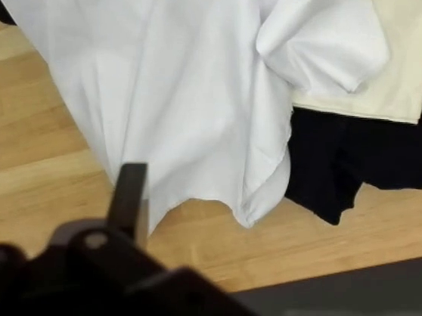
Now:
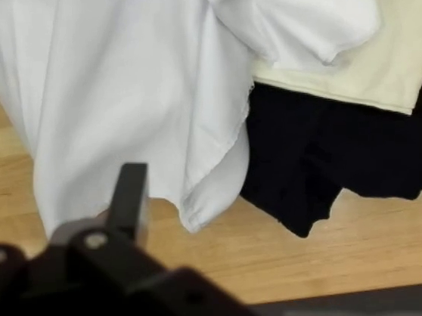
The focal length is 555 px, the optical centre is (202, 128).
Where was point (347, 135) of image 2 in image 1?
[366, 142]
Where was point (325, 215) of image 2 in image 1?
[350, 204]
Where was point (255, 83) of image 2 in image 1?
[294, 108]
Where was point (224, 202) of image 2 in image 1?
[273, 202]
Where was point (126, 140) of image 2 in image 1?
[190, 158]
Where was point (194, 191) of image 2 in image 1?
[252, 196]
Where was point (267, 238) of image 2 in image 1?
[301, 226]
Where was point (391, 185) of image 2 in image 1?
[403, 179]
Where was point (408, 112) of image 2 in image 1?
[415, 122]
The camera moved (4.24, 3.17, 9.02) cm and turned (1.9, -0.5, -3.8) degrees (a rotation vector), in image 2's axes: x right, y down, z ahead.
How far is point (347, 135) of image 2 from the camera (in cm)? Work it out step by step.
In image 1: (366, 142)
Lens distortion: small
Without the rotation = (366, 142) rotated by (-1.9, 0.5, 3.8) degrees = (370, 172)
Disparity in y = 172 - 135 = 37 px
Pixels from centre = 172 - 128 = 44 px
Depth = (focal length × move down - pixels from centre × move ahead) / disparity = (555 × 3.17 - 44 × 9.02) / 37 = (1759.35 - 396.88) / 37 = 1362.47 / 37 = 36.8 cm
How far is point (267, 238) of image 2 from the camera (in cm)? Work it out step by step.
In image 1: (301, 226)
Lens distortion: small
Without the rotation = (301, 226) rotated by (-1.9, 0.5, 3.8) degrees = (299, 252)
Disparity in x = 299 - 267 = 32 px
Pixels from centre = 299 - 202 = 97 px
Depth = (focal length × move right - pixels from centre × move ahead) / disparity = (555 × 4.24 - 97 × 9.02) / 32 = (2353.2 - 874.94) / 32 = 1478.26 / 32 = 46.2 cm
